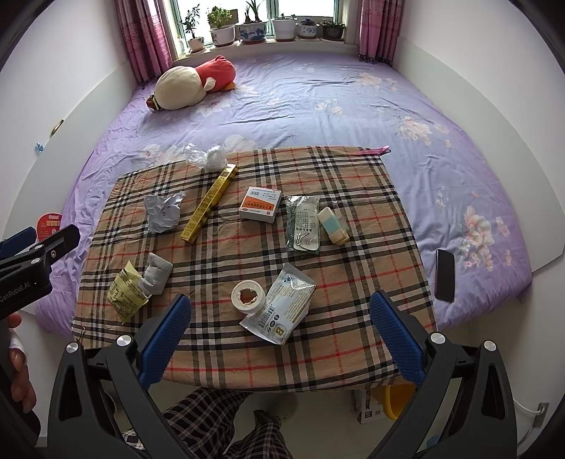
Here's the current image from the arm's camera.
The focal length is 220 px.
depth diff the spot at pixel column 238, row 186 - the spot at pixel column 297, row 236 ... 6.4 cm
estimated depth of the spot at pixel column 350, row 232 ... 29.6 cm
the spot at pixel column 286, row 314 depth from viewpoint ... 22.7 cm
shallower of the spot at pixel column 255, row 254 and the spot at pixel column 294, row 314 ... The spot at pixel column 294, row 314
